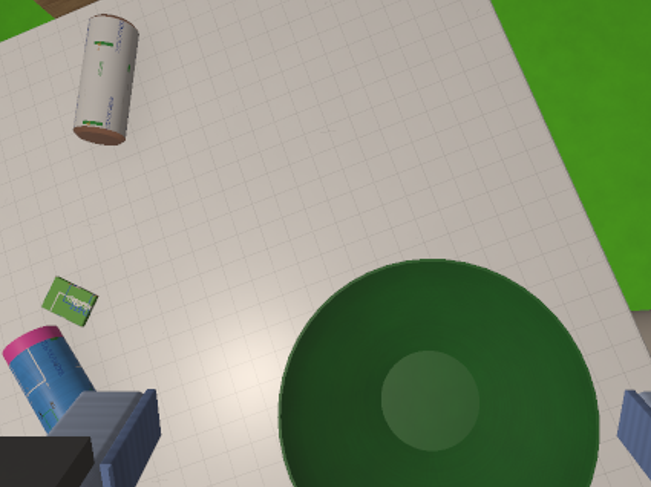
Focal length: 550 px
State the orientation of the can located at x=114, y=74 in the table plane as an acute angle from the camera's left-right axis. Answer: 86 degrees
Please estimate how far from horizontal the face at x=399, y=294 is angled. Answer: 53 degrees
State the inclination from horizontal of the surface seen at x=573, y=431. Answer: 58 degrees
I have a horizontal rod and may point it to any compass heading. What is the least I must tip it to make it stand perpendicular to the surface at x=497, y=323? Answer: 40 degrees
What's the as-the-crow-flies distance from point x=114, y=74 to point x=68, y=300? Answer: 25 cm
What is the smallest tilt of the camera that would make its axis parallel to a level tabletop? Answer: 77 degrees
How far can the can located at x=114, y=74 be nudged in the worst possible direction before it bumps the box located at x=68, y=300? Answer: 15 cm
